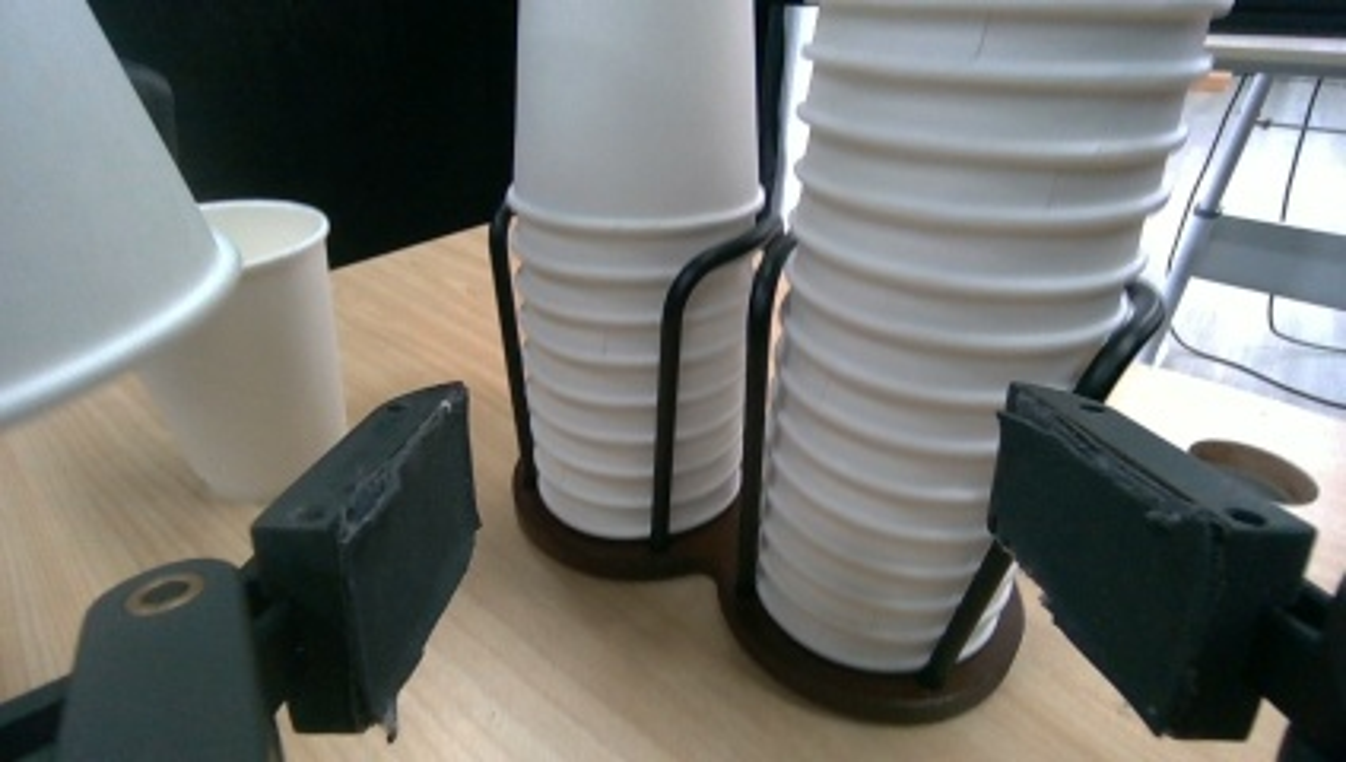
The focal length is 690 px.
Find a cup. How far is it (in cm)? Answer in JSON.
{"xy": [239, 379], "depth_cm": 26.4}
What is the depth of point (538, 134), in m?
0.208
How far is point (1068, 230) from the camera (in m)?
0.142
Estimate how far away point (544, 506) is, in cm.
27.8
